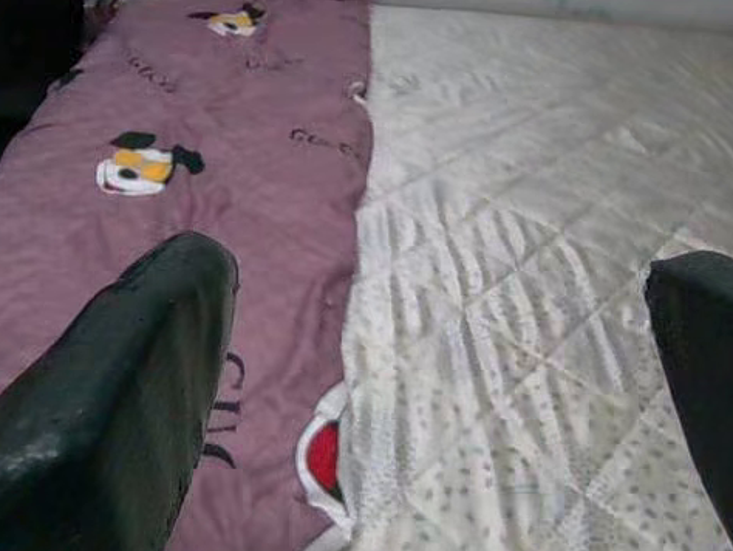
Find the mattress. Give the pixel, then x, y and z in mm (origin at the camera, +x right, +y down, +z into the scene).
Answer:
(593, 169), at (324, -151, 877)

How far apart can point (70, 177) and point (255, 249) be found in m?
0.268

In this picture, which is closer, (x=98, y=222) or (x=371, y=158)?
(x=98, y=222)

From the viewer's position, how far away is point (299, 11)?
1170 mm

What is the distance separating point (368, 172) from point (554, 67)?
543 millimetres

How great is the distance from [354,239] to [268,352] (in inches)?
7.74

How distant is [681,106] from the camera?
1.070 meters

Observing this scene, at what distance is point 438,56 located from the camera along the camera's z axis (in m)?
1.148

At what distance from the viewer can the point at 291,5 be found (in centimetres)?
118.5

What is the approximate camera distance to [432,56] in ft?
3.759

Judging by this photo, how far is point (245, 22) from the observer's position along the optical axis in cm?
111.5

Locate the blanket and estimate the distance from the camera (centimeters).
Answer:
[158, 184], 74.4 centimeters

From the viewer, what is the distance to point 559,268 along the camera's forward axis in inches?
27.82

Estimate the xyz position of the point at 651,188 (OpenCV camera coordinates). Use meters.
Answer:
(0.395, -0.121, 0.848)

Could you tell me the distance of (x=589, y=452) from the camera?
1.736 feet

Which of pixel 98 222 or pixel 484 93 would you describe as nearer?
pixel 98 222

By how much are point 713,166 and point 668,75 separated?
352mm

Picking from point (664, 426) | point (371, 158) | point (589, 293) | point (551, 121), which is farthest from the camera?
point (551, 121)

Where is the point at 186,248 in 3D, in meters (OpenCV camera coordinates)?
(-0.025, -0.004, 0.090)
